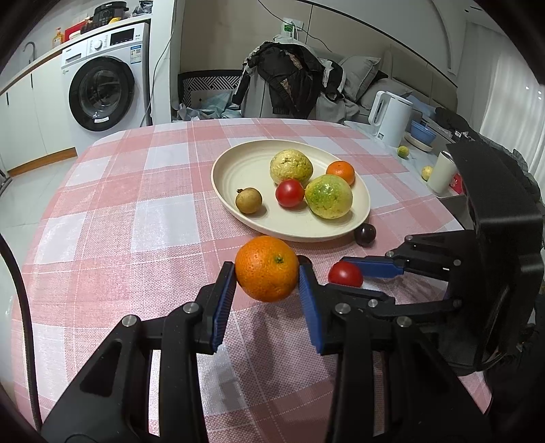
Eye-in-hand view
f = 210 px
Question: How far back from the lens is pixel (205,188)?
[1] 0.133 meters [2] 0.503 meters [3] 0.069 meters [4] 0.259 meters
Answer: 4

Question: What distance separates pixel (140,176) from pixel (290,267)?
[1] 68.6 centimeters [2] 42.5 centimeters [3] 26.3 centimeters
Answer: 3

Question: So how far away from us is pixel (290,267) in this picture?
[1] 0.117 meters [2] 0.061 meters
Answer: 1

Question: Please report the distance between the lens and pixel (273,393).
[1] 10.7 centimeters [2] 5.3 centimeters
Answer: 1

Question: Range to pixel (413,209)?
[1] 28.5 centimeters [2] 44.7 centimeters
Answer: 1

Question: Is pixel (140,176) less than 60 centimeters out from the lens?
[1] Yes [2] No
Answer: 1

